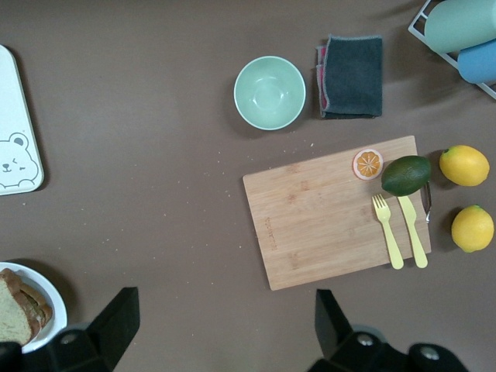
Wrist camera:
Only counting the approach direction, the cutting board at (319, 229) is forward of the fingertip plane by 40.9 centimetres.
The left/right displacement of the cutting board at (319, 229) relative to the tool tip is 14.9 centimetres to the right.
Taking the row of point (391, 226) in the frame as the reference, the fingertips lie below it.
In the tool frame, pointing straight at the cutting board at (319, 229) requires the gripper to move down.
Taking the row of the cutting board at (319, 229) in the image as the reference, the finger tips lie below it.
